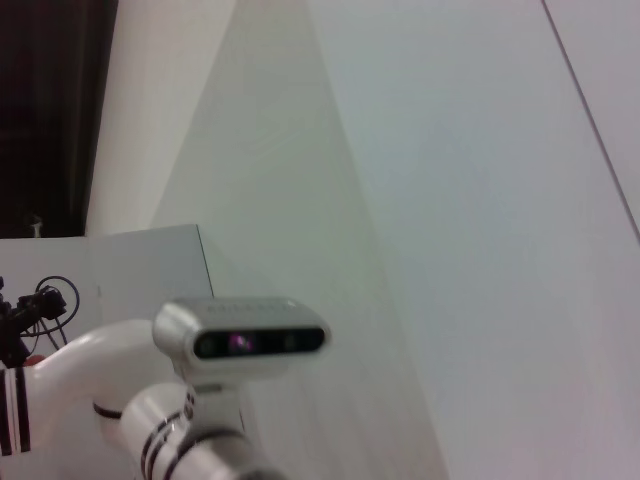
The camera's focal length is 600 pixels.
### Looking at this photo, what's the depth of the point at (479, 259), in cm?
Approximately 68.9 cm

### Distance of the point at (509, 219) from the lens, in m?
Approximately 0.641 m

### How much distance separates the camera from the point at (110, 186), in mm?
Approximately 3532 mm

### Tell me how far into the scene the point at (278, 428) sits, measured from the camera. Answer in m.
Approximately 1.749 m

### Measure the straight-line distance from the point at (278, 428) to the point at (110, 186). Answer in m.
Approximately 2.272 m

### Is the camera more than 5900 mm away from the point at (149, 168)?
No

